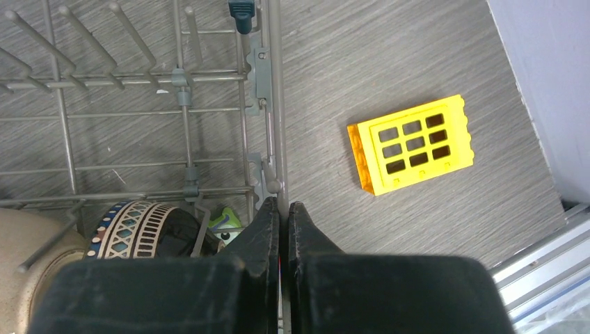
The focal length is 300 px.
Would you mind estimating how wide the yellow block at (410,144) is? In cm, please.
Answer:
6.3 cm
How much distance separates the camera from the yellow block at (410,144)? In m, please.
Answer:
0.256 m
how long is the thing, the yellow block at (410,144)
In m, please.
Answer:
0.099 m
